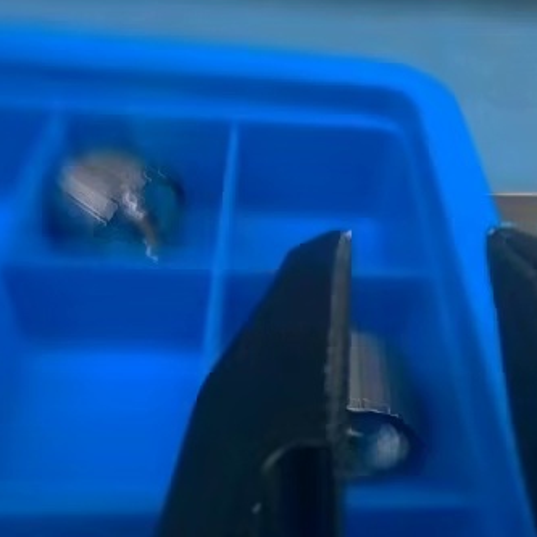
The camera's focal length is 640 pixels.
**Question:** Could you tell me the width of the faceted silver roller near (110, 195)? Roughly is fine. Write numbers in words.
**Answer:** three centimetres

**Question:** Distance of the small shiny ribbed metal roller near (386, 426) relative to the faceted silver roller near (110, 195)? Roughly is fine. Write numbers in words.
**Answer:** ten centimetres

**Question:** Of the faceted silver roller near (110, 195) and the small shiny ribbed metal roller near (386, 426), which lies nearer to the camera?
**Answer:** the small shiny ribbed metal roller

